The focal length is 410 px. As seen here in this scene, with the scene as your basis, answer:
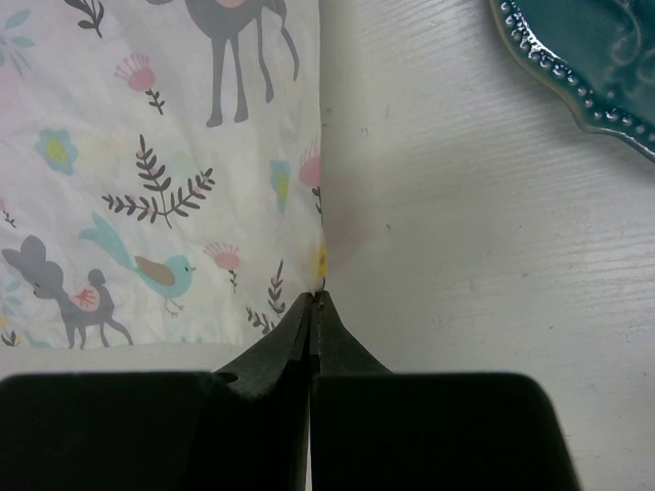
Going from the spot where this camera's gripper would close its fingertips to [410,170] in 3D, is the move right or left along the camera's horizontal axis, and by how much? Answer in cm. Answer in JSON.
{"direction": "right", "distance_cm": 4.0}

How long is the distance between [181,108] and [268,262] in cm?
8.6

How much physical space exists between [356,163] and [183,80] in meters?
0.092

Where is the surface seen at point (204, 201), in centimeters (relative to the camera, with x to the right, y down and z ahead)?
(-6.4, -2.4, 20.8)

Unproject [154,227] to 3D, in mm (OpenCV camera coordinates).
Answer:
(-98, -12, 224)

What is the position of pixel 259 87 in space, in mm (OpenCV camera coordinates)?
(-31, -72, 180)

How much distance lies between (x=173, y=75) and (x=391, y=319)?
0.517ft

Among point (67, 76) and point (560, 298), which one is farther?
point (67, 76)

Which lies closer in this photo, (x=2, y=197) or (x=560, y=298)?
(x=560, y=298)

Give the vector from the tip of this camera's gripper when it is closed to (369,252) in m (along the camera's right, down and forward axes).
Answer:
(0.024, -0.018, 0.043)

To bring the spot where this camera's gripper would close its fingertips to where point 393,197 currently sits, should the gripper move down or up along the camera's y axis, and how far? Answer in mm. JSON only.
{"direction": "up", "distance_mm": 42}

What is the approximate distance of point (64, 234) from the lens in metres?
0.245

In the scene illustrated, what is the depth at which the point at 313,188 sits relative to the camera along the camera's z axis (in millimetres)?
180

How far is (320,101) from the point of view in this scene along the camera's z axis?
0.173m

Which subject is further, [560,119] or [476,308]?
[476,308]

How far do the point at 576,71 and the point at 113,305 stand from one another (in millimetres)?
270

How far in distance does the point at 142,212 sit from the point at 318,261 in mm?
111

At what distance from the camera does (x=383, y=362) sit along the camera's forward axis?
0.212 metres

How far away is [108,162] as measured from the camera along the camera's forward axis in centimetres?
21.6

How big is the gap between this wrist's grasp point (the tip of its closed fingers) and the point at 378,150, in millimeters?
71

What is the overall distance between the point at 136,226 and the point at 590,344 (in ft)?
0.776

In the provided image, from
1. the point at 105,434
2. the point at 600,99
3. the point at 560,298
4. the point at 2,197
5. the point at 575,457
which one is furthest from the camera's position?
the point at 2,197

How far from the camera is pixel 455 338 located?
19.5 centimetres

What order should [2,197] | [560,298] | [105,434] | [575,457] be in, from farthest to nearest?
[2,197], [575,457], [560,298], [105,434]

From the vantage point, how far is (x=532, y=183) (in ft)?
0.530

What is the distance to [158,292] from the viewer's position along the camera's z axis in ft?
0.793

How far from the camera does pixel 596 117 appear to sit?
0.426ft
